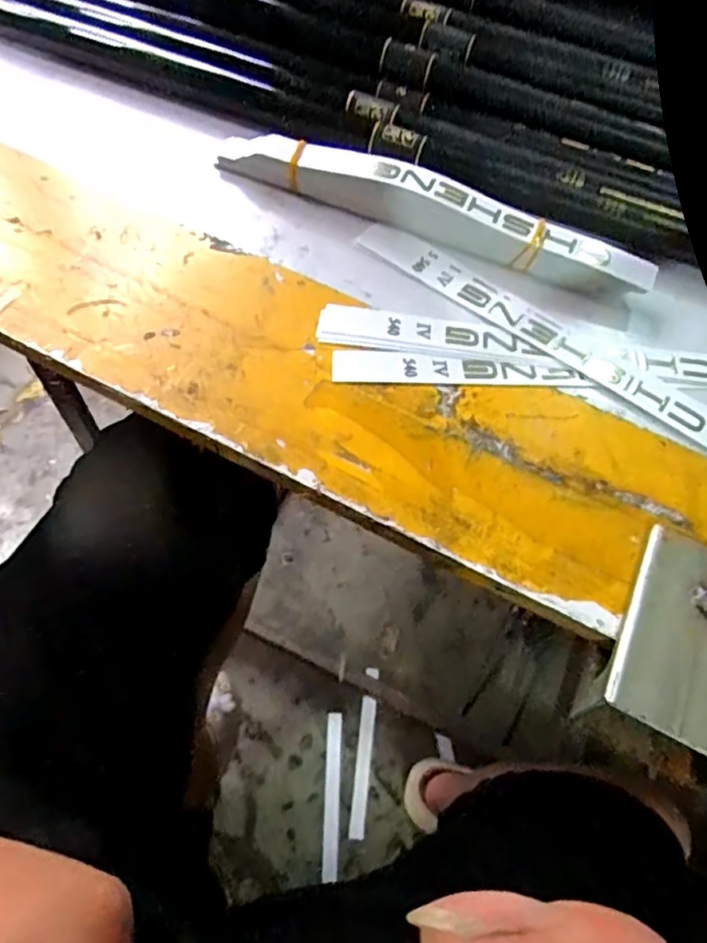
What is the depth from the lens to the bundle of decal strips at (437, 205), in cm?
34.1
